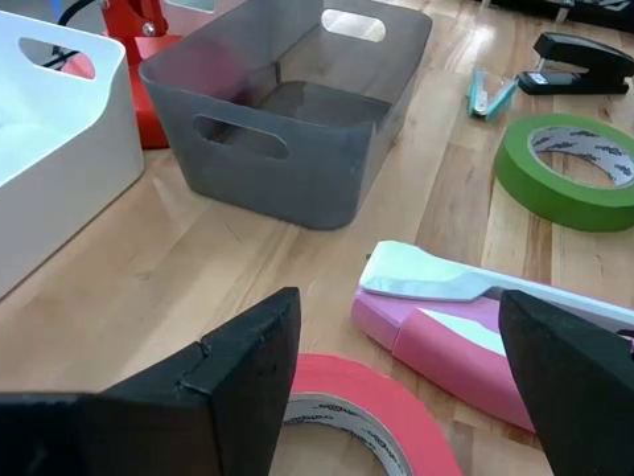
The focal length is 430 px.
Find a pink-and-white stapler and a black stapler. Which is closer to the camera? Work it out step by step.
Pink-and-white stapler: pixel (427, 296), depth ≈ 20.6 cm
Black stapler: pixel (608, 65), depth ≈ 45.0 cm
Compare the depths: 20.6 < 45.0
Answer: pink-and-white stapler
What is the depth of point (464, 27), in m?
0.57
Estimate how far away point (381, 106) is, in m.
0.40
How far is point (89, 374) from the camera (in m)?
0.20
